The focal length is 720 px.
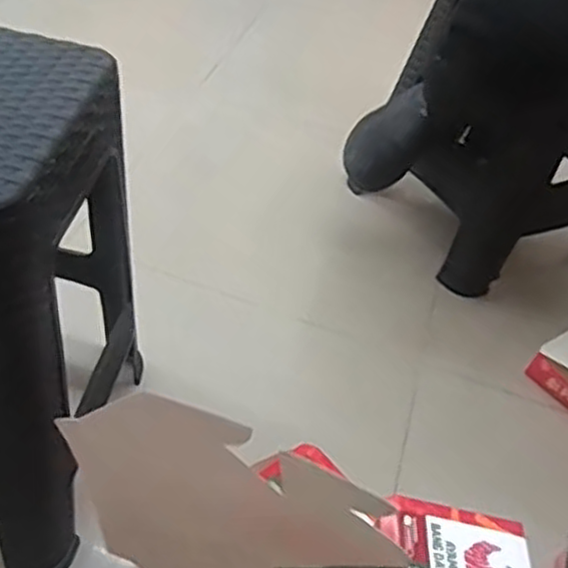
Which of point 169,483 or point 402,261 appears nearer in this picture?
point 169,483

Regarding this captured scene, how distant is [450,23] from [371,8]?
1.117 m

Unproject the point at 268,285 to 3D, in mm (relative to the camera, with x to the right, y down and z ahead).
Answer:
(-28, 2, 1229)

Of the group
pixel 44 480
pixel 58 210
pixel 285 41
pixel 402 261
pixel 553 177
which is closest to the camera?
pixel 58 210

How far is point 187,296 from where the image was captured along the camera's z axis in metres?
1.190

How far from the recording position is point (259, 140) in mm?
1365

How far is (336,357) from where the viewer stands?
1.204 meters

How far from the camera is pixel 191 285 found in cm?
119.8

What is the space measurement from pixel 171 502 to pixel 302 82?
4.732ft

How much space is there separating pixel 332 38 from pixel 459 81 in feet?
2.788

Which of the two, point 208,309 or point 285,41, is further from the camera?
point 285,41

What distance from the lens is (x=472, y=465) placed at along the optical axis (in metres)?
1.092

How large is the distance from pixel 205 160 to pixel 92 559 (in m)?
0.712

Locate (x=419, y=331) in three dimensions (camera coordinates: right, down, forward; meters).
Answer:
(0.217, 0.078, 1.217)

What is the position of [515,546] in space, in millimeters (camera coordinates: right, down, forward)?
(188, 217, 618)

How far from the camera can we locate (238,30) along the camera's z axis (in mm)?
1813

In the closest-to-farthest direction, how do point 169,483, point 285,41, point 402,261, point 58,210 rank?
point 169,483 → point 58,210 → point 402,261 → point 285,41

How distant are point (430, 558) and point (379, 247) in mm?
768

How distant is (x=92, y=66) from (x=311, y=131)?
89.3 cm

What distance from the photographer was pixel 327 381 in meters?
1.187

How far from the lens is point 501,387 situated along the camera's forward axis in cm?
114.9

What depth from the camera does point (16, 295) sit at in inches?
21.46

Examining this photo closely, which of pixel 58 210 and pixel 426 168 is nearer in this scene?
pixel 58 210
